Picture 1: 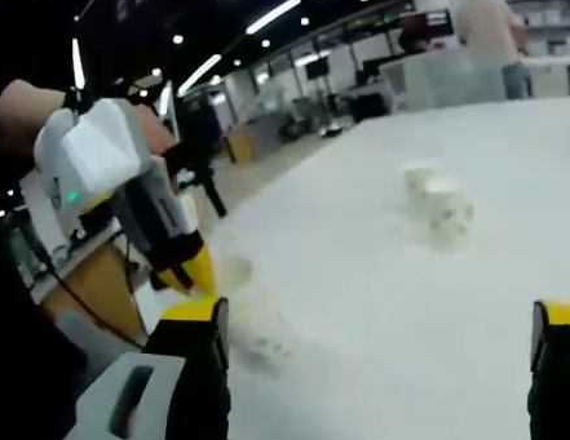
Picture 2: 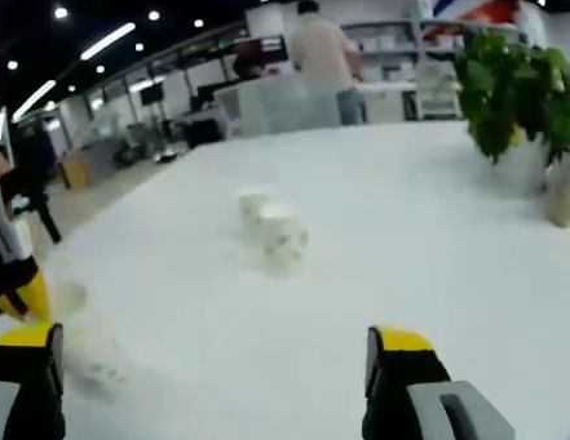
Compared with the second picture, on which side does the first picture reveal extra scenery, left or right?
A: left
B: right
A
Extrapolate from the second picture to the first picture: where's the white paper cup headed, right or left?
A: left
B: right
B
